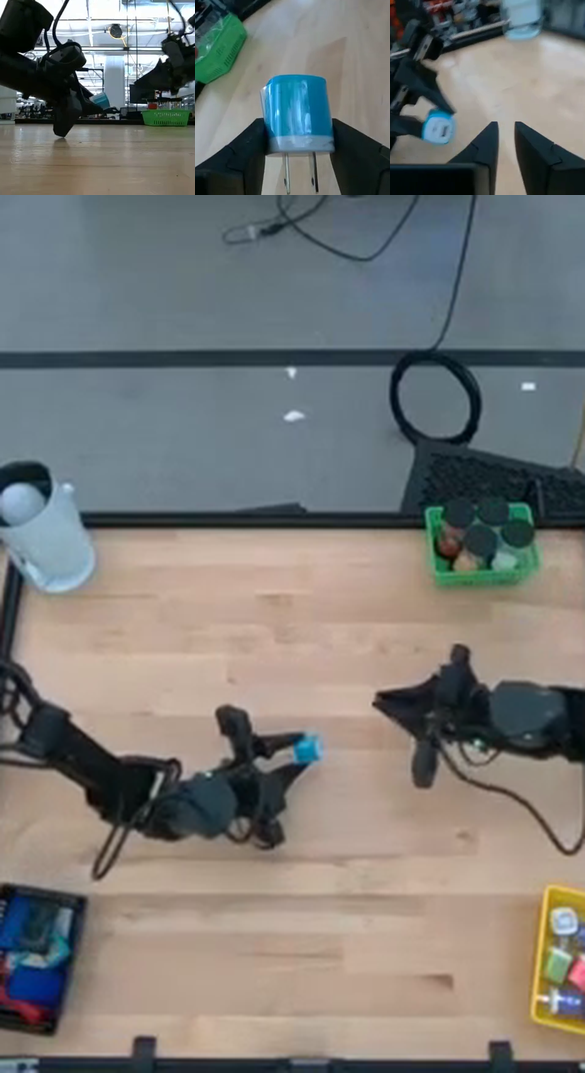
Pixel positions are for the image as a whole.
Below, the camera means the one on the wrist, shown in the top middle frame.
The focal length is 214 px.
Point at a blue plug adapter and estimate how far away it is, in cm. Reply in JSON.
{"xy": [298, 114], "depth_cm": 8.7}
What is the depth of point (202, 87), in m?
0.470
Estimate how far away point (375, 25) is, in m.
0.199
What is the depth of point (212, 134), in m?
0.299
